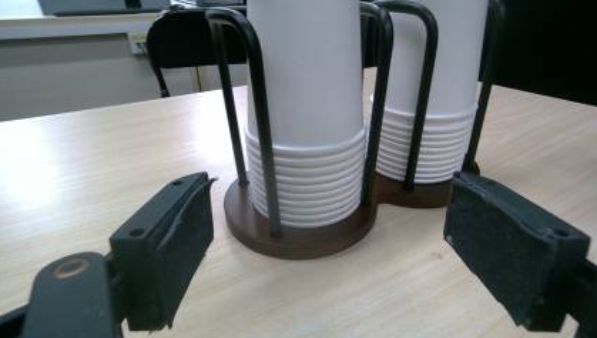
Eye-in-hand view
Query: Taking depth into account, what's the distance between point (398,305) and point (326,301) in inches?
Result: approx. 1.4 in
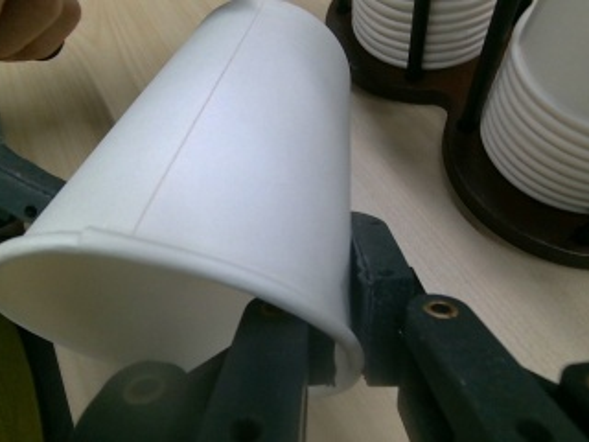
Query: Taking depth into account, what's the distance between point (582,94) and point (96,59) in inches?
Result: approx. 10.0 in
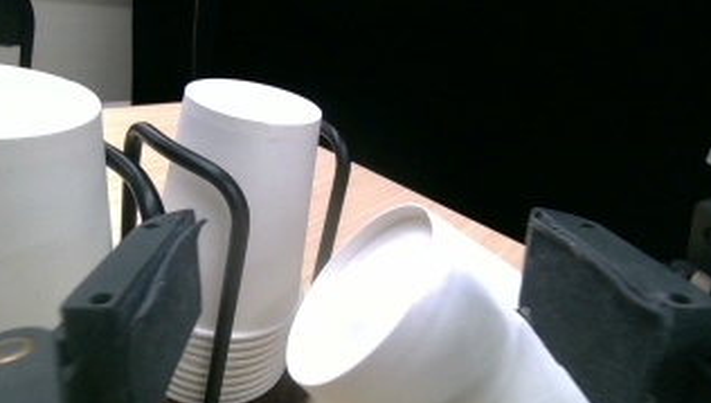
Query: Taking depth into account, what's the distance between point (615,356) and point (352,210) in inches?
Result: approx. 15.4 in
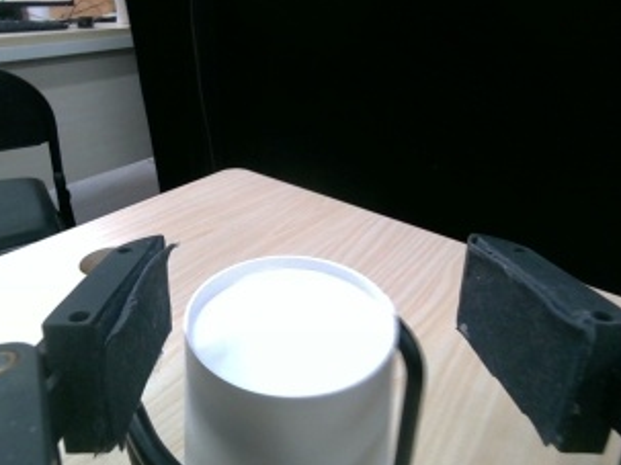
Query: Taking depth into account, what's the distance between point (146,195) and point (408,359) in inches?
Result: approx. 60.4 in
